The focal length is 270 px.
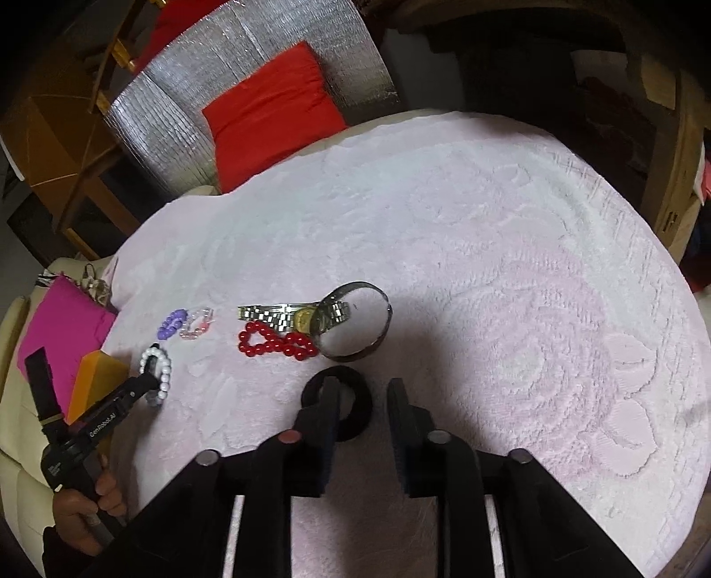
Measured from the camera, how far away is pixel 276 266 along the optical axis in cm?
25.8

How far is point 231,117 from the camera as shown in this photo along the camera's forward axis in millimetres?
607

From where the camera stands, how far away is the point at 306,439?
0.077 metres

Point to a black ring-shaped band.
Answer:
[360, 400]

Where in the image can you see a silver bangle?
(355, 322)

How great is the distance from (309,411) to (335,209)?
0.766 feet

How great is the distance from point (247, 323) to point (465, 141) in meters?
0.318

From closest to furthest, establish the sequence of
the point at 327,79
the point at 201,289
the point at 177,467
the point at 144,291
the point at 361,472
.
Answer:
1. the point at 361,472
2. the point at 177,467
3. the point at 201,289
4. the point at 144,291
5. the point at 327,79

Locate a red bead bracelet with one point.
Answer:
(276, 344)

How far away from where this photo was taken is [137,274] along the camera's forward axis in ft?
1.809

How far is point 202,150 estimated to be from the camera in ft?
2.531

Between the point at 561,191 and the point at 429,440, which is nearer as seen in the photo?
the point at 429,440

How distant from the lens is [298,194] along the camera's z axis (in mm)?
336

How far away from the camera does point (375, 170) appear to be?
0.964ft

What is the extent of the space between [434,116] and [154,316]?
55.1 centimetres

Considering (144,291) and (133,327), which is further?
(144,291)

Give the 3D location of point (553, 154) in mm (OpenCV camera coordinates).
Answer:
(213, -174, 206)

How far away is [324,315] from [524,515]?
17.8cm

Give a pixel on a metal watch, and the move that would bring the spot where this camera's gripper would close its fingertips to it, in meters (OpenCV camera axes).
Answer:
(293,313), offset (-0.054, -0.036, 0.085)

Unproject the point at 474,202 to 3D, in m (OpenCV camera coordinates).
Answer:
(0.098, -0.095, 0.206)

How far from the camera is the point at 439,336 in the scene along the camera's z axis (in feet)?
0.516
